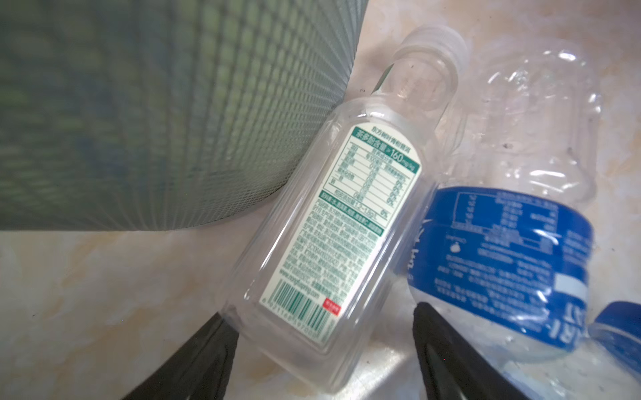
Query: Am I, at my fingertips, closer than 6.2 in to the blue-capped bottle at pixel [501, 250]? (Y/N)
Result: Y
